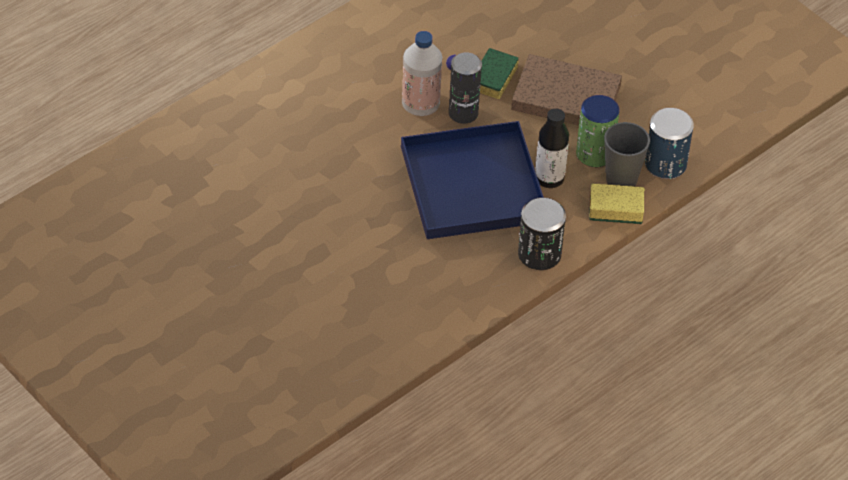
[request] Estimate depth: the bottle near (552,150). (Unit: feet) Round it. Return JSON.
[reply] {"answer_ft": 15}
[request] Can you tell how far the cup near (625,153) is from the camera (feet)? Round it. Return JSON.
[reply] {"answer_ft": 15}
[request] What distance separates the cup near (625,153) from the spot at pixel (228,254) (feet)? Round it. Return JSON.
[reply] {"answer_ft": 2}
